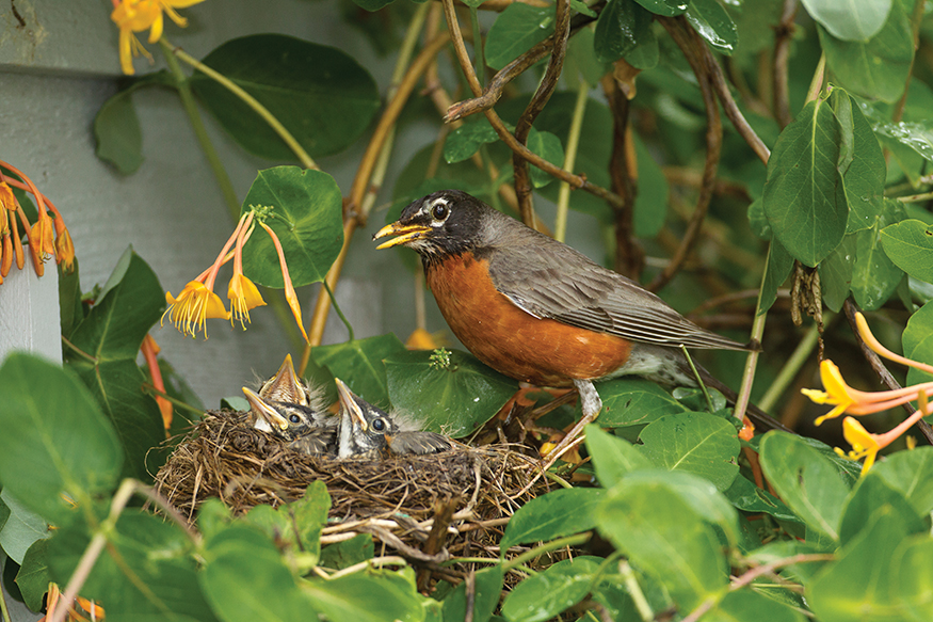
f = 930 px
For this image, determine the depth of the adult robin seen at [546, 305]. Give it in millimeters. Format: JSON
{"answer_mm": 478}
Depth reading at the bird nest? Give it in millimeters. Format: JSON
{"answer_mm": 393}
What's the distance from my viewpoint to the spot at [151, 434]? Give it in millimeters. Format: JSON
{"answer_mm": 454}
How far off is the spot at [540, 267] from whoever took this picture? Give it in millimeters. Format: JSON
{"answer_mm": 489}
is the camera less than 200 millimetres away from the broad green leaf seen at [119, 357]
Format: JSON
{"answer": false}
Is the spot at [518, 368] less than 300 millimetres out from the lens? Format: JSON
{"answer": false}
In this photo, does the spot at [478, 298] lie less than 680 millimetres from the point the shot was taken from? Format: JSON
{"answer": true}
